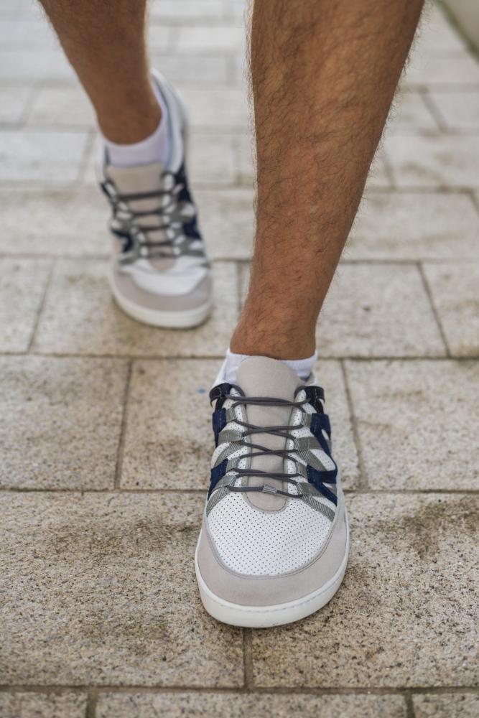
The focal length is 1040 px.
**With the gripper opened to 2 in, will the white rubber sole at [271, 611] fit between the fingers? Return a boolean.**
false

**Please estimate the real-world length of the paving stone at [192, 439], taking its longest visible dimension. Answer in a sentence.**
It's 7.7 in long.

**check: width of the sneaker at [271, 501] < 10 in? Return a boolean.**
true

**Find the distance between the white sock at [291, 363] and the camera. Tell me briefly.**
Close to 32.4 in.

